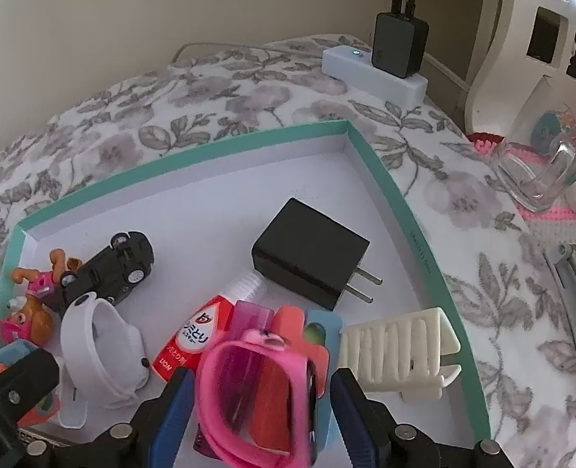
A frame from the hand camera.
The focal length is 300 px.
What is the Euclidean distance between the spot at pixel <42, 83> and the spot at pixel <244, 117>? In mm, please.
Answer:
Approximately 384 millimetres
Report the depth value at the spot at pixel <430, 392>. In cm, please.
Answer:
Approximately 9.5 centimetres
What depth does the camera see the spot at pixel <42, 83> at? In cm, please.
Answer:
Approximately 33.0 centimetres
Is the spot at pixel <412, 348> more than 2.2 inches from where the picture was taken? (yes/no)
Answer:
Yes
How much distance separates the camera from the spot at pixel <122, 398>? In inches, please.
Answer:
Approximately 4.7 inches
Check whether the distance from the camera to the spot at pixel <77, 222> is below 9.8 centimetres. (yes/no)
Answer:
No
